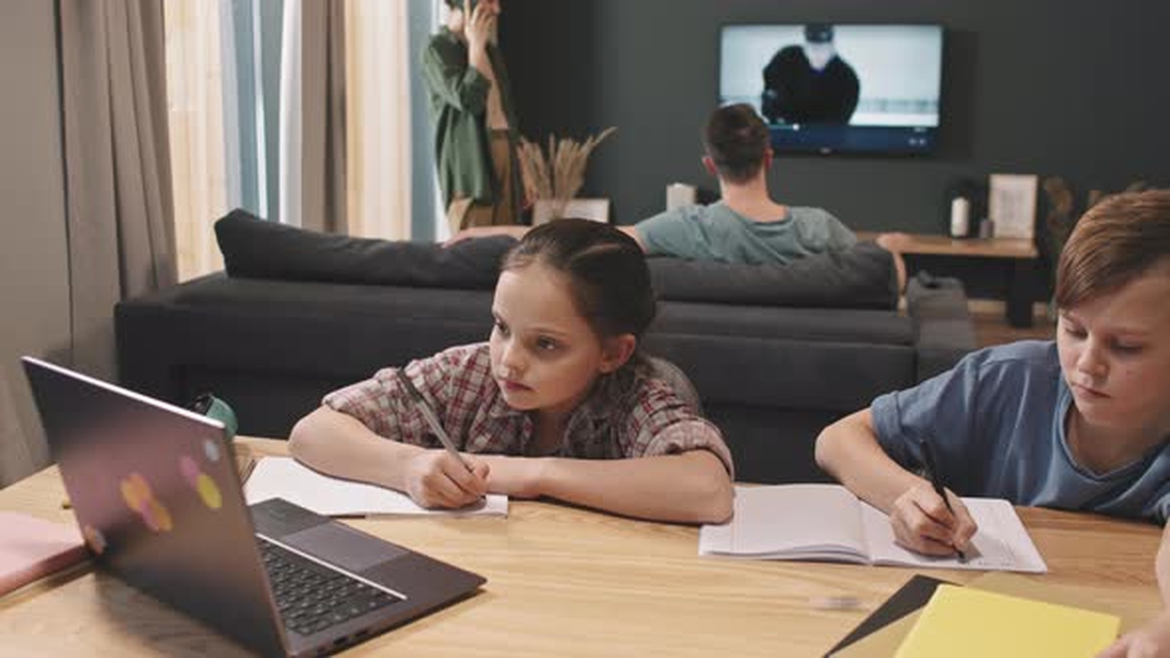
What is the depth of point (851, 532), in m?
1.319
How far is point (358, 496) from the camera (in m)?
1.428
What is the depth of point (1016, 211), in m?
6.332
